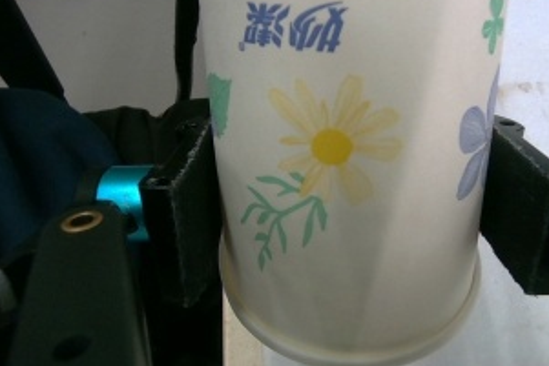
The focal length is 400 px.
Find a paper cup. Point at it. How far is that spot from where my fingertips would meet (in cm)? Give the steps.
Where the fingertips would meet: at (344, 184), depth: about 11.2 cm
Paper cup: at (352, 30), depth: about 6.4 cm
Forward = object depth - fingertip depth = 6.4 - 11.2 = -4.8 cm
Right of the fingertips: about -0.2 cm
Down from the fingertips: about -2.8 cm
Straight-line distance = sqrt(forward^2 + right^2 + down^2) = sqrt((-4.8)^2 + (-0.2)^2 + (-2.8)^2) = 5.6 cm
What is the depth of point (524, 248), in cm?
8.2
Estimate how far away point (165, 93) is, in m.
1.01
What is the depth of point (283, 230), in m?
0.08
